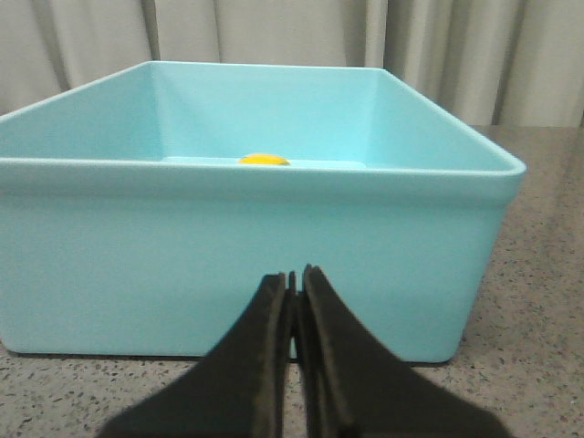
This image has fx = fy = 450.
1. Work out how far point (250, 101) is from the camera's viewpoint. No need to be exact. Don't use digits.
Four hundred sixty-six millimetres
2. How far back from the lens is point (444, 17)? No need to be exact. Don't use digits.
Six hundred fifty-three millimetres
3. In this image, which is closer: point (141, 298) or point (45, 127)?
Point (141, 298)
